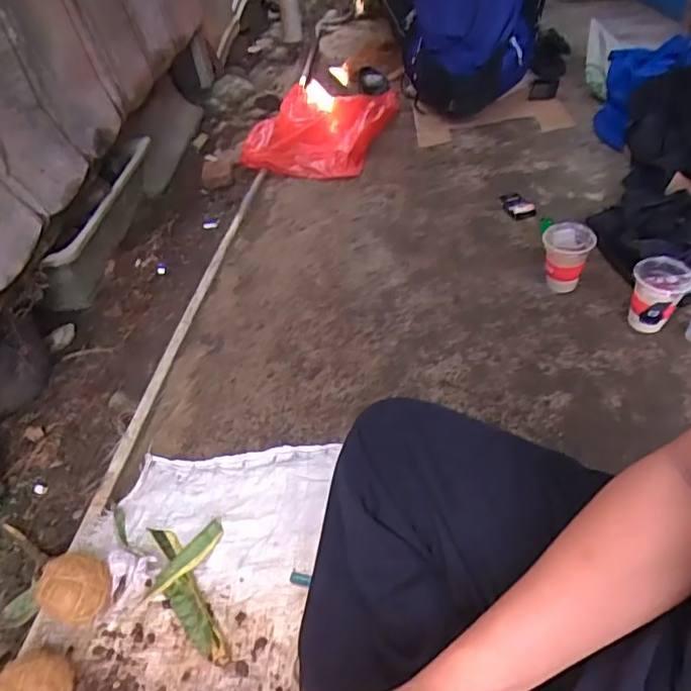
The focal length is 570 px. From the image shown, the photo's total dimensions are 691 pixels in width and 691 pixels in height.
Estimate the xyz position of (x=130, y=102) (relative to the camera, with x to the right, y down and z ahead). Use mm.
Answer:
(-436, -493, 1167)

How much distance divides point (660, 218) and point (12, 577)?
1414mm

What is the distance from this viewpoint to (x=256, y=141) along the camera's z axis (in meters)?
1.686

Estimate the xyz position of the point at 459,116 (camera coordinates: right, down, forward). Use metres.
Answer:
(0.366, -0.738, 1.853)

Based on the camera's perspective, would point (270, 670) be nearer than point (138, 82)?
Yes

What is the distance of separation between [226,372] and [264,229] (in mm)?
499

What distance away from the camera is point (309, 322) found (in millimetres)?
1156

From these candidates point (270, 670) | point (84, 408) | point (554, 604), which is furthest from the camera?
point (84, 408)

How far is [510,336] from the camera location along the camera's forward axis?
1.081 meters

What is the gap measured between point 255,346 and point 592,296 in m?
0.679

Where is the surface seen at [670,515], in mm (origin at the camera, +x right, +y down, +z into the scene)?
(217, 114, 384)

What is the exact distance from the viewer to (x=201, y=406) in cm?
101.6

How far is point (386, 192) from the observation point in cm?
157.4

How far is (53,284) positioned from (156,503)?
0.506 m

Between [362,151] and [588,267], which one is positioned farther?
[362,151]

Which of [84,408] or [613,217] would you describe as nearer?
[84,408]

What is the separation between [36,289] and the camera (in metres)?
0.958

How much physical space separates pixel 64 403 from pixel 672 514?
3.179ft

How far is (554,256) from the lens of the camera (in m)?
1.099

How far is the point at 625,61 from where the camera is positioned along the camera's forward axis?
1.789 metres

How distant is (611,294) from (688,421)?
0.324 m

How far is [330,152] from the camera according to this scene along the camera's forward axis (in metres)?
1.706

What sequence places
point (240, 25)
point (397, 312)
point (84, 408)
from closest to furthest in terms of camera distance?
point (84, 408), point (397, 312), point (240, 25)
